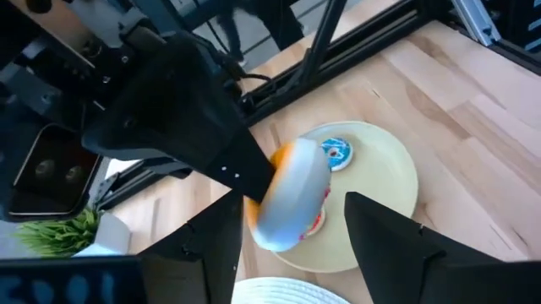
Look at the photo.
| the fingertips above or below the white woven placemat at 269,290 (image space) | Above |
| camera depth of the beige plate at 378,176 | 12.9 in |
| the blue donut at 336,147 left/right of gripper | Right |
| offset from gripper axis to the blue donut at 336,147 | Right: 2.9 in / down: 2.4 in |
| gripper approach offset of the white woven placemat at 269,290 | 5.8 in |
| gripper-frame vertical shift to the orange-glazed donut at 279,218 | Down: 0.3 in |
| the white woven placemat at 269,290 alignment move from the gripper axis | Left: 0.6 in / down: 8.0 in |
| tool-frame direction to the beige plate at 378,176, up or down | Down |
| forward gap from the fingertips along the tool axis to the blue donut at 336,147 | 9.9 in |
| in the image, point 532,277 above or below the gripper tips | Below |
